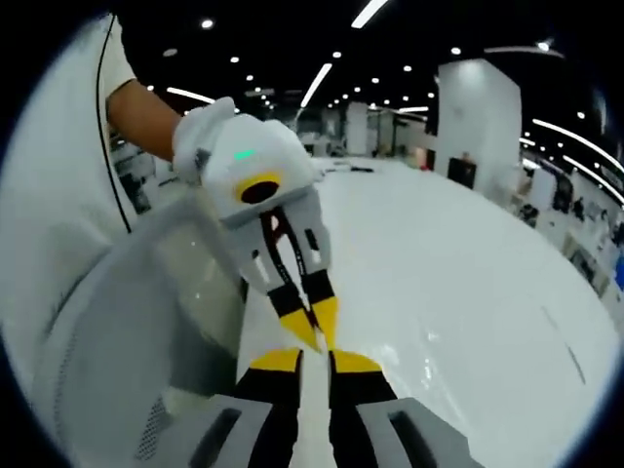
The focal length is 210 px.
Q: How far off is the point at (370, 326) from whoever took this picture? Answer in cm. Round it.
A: It's about 23 centimetres away.
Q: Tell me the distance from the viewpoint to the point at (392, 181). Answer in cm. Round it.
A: The point at (392, 181) sits about 65 centimetres away.
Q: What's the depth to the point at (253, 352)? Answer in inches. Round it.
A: Maybe 8 inches.
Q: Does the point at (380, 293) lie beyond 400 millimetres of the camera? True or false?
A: false
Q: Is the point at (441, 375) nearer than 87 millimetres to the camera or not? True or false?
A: false
